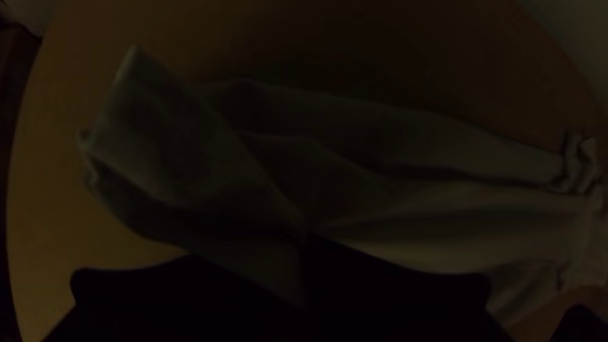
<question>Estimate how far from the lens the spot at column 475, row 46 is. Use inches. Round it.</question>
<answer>7</answer>
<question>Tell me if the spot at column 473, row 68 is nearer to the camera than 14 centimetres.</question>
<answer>No.</answer>
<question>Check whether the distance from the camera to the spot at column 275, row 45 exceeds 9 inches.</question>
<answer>No.</answer>
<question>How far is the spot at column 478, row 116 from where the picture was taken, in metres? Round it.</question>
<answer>0.18</answer>
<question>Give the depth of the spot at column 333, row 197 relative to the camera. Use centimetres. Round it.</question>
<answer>12</answer>
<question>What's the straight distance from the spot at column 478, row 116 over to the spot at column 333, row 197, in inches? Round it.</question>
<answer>5</answer>
